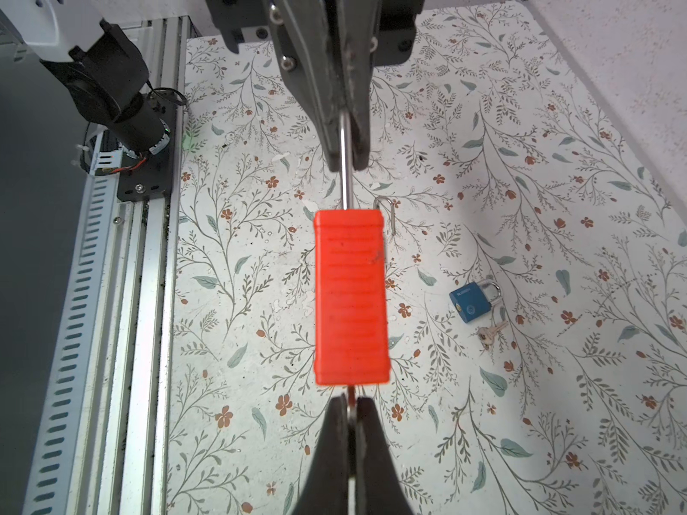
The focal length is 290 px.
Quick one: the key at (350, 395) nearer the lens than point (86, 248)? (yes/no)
Yes.
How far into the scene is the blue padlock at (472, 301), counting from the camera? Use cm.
34.2
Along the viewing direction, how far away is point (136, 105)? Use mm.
392
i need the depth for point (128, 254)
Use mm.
389
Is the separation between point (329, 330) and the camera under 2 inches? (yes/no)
No.
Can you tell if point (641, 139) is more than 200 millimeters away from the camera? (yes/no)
Yes.
